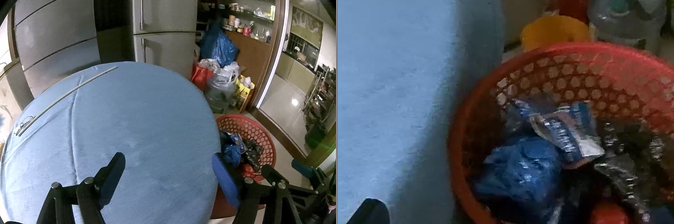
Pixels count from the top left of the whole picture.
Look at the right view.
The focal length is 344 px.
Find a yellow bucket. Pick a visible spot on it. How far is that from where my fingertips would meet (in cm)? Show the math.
Where the fingertips would meet: pixel (519, 197), depth ≈ 12.9 cm
Yellow bucket: pixel (554, 32), depth ≈ 100.1 cm
Ahead = object depth - fingertip depth = 100.1 - 12.9 = 87.2 cm
Right of the fingertips ≈ 11.2 cm
Down from the fingertips ≈ -24.6 cm
Total distance = sqrt(ahead^2 + right^2 + down^2) = sqrt(87.2^2 + 11.2^2 + (-24.6)^2) = 91.3 cm
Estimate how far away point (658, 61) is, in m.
0.335
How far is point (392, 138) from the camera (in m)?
0.240
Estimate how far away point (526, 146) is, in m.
0.281
